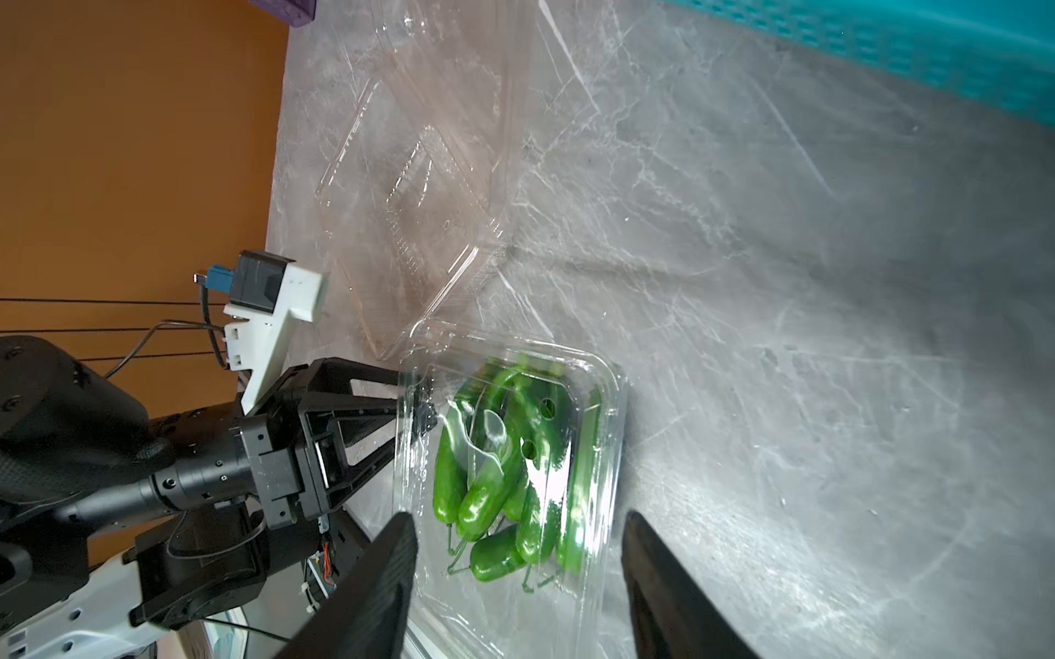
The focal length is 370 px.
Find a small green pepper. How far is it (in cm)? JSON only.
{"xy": [496, 559], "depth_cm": 22.7}
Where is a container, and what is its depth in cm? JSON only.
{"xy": [478, 619], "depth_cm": 28.5}
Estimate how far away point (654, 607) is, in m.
0.07
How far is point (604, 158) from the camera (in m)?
0.22
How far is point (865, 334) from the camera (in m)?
0.15
